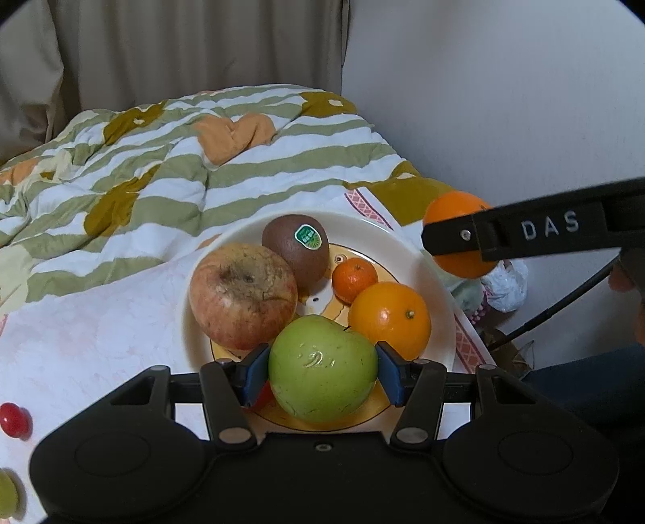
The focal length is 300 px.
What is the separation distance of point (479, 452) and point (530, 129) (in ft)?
2.324

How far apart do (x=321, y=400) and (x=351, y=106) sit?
3.329ft

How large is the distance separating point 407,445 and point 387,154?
0.730 metres

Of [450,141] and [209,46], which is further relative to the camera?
[209,46]

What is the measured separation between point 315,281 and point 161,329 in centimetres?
12.9

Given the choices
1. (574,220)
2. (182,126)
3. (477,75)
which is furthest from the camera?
(182,126)

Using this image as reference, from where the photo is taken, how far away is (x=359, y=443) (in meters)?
0.060

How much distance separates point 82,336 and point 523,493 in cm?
29.5

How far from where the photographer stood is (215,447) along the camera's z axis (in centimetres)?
5.7

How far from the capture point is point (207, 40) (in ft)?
2.649

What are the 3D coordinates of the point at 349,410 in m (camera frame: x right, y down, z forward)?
(0.012, 0.058, 0.125)

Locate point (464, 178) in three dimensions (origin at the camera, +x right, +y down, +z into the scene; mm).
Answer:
(387, -283, 731)

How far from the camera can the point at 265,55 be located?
38.75 inches

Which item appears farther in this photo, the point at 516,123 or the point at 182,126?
the point at 182,126

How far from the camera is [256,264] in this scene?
184 mm

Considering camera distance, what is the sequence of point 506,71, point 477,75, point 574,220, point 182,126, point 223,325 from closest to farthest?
point 574,220 → point 223,325 → point 506,71 → point 477,75 → point 182,126

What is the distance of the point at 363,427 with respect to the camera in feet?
0.588

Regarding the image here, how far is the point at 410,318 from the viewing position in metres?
0.186

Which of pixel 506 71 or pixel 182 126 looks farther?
pixel 182 126

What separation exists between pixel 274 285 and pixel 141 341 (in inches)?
4.96

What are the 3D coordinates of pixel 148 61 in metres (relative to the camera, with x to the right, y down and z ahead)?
(-0.677, -0.849, 0.776)

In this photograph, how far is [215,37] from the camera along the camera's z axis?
0.812m

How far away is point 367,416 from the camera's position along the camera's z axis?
0.607 feet
